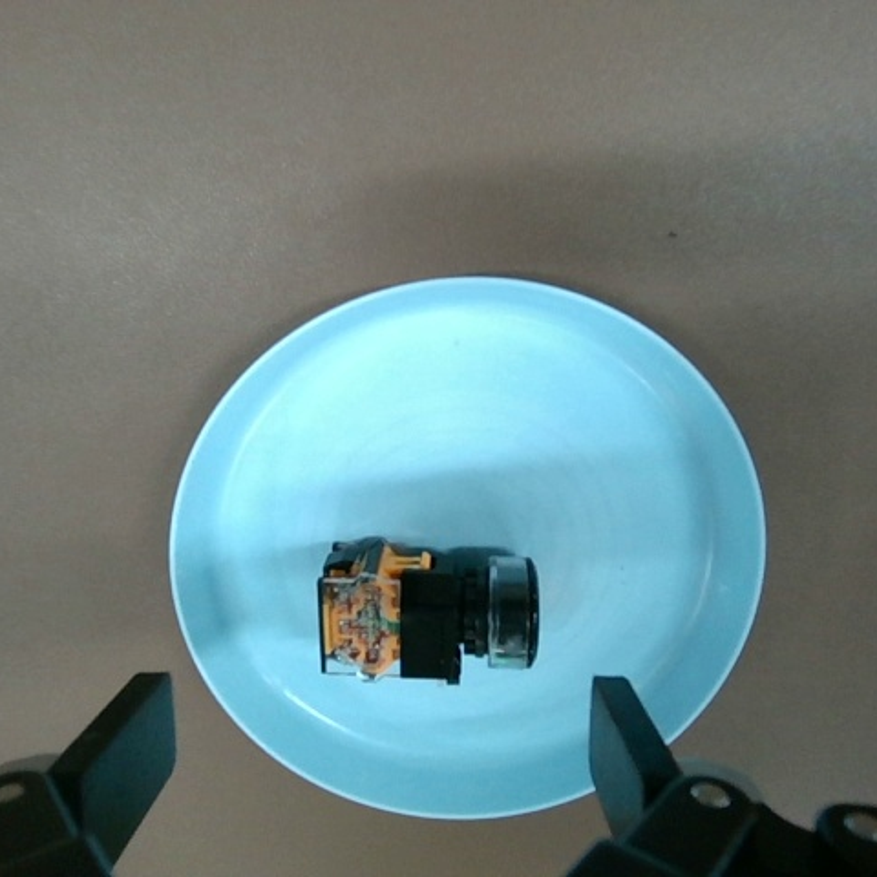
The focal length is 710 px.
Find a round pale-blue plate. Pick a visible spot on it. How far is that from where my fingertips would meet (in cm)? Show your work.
Where the fingertips would meet: pixel (381, 713), depth ≈ 16.4 cm
Round pale-blue plate: pixel (638, 393), depth ≈ 21.6 cm
Forward = object depth − fingertip depth = 21.6 − 16.4 = 5.2 cm
Right of the fingertips ≈ 7.5 cm
Down from the fingertips ≈ -7.8 cm
Total distance = √(forward² + right² + down²) = √(5.2² + 7.5² + (-7.8)²) = 12.0 cm
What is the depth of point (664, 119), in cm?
20.3
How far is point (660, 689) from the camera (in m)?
0.24
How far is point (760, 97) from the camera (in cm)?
20.2
